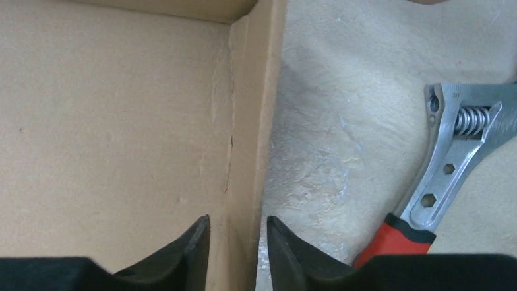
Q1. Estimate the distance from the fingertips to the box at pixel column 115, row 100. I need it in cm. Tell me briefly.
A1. About 8.9 centimetres.

